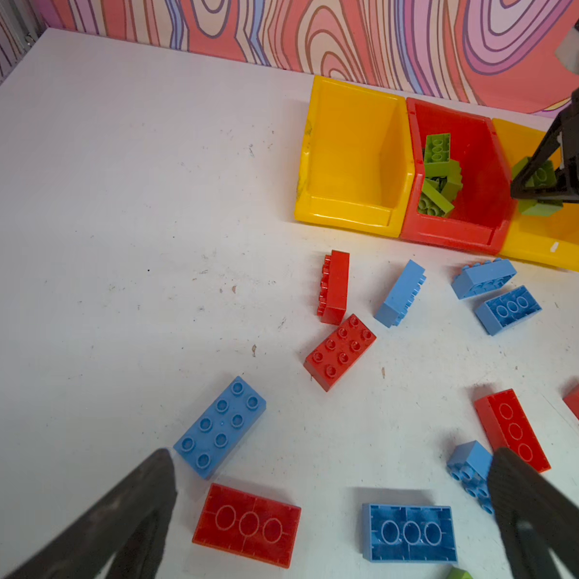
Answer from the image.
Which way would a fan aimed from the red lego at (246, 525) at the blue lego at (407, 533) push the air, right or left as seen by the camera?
right
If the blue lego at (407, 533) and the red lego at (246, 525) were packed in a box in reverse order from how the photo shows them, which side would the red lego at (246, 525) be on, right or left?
right
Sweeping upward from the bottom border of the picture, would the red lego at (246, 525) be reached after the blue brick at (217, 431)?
no
